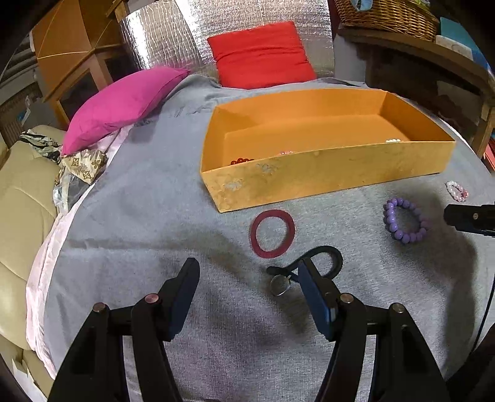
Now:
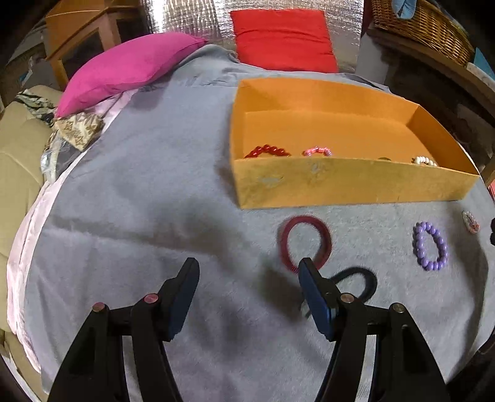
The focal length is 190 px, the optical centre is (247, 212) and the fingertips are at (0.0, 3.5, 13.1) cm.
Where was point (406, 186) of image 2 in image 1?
[372, 168]
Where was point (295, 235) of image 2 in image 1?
[264, 227]
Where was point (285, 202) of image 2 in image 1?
[254, 201]
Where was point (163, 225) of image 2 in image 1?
[160, 234]
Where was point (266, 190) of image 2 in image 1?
[234, 193]
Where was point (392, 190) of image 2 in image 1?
[356, 175]
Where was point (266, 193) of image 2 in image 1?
[234, 196]
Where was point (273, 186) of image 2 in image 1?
[238, 189]
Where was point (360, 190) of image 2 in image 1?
[318, 179]
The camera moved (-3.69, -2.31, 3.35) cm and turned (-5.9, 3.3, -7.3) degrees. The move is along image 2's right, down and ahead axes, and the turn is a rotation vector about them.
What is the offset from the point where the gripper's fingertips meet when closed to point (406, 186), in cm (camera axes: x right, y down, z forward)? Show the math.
Same point in image 1: (372, 168)
Lens distortion: too large to triangulate
Depth ≈ 14.2 cm
Right of the camera ≈ 16.3 cm
Down from the camera ≈ -2.7 cm
From the fingertips = (right, down, depth) − fingertips = (16.3, -2.7, 14.2) − (0.0, 3.5, 13.1) = (16.3, -6.2, 1.1) cm
Would the fingertips close on that exact spot? no
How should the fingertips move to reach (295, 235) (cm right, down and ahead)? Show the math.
Same point in image 1: (264, 227)
Lens distortion: small
With the camera's turn undone = (264, 227) rotated by (5.9, -3.3, 7.3) degrees = (252, 209)
Shift in x = 252 − 295 = -43 px
Pixels from centre = 252 − 247 = 5 px
Depth = (focal length × move right − pixels from centre × move ahead) ÷ shift = (190 × (-3.69) − 5 × 3.35) ÷ (-43) = (-701.1 − 16.75) ÷ (-43) = -717.85 ÷ (-43) = 16.7 cm
Right of the camera = (x − centre x) × depth ÷ focal length = (295 − 247) × 16.7 ÷ 190 = 4.2 cm
Down from the camera = (y − centre y) × depth ÷ focal length = (235 − 212) × 16.7 ÷ 190 = 2.0 cm
From the fingertips = (right, down, depth) − fingertips = (4.2, 2.0, 16.7) − (0.0, 3.5, 13.1) = (4.2, -1.5, 3.6) cm
Would the fingertips close on that exact spot? no
